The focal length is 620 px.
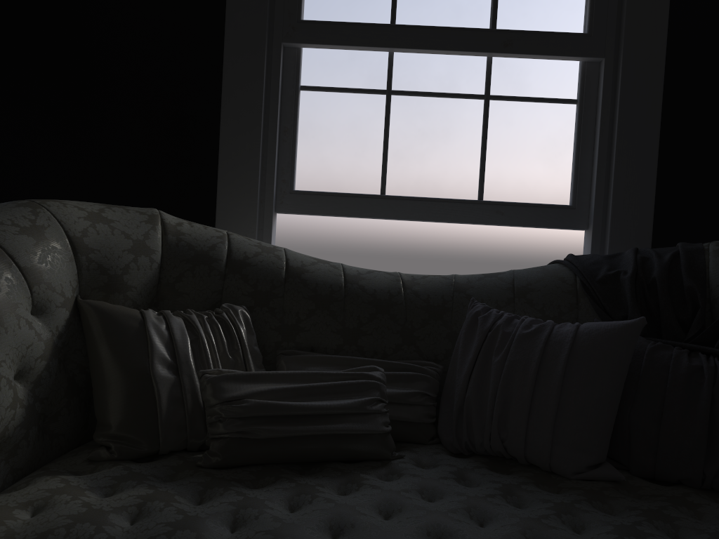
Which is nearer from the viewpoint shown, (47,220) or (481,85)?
(47,220)

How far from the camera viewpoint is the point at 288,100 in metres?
2.71

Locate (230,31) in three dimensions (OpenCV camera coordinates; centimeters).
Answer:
(-54, -105, 263)

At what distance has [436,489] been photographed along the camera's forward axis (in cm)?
153

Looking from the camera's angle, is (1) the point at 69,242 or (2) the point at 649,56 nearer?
(1) the point at 69,242

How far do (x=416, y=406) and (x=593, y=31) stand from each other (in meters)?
1.79

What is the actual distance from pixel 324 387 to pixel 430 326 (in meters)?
0.54

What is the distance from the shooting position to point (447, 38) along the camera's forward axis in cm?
263

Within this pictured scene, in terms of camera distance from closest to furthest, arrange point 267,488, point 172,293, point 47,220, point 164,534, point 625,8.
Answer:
point 164,534, point 267,488, point 47,220, point 172,293, point 625,8

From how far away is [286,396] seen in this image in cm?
165

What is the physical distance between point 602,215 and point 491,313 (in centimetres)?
101

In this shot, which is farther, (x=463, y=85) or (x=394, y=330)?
(x=463, y=85)

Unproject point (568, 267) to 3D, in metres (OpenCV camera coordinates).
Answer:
(0.73, -0.05, 2.18)

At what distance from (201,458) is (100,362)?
1.31 feet

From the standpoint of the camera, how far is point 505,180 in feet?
8.93

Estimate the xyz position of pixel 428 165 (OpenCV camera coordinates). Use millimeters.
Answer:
(303, -512, 2729)

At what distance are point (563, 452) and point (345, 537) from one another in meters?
0.69

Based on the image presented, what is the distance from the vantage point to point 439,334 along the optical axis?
2085 mm

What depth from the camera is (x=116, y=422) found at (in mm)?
1616

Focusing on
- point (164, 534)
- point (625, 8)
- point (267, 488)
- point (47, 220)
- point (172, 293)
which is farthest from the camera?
point (625, 8)

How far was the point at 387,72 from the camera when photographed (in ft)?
8.93

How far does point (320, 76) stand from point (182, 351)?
4.95 ft

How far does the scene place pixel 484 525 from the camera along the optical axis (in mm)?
1382
